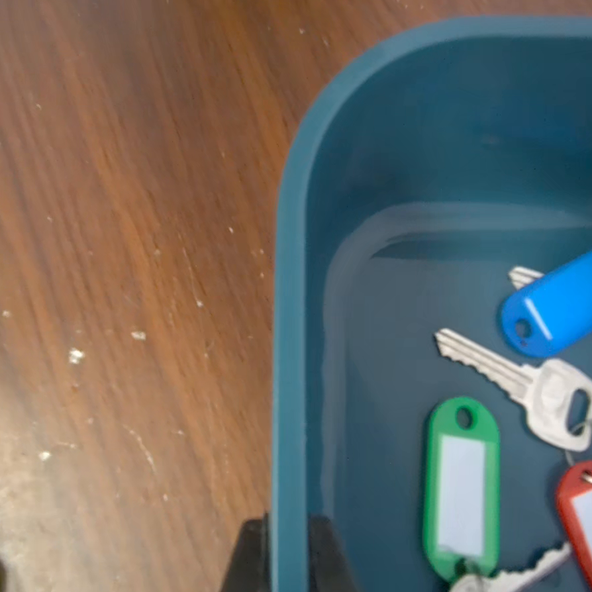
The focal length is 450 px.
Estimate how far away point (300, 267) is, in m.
0.088
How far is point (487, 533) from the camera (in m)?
0.136
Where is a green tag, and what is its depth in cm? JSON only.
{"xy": [461, 474], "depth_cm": 14.0}
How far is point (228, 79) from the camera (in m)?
0.202
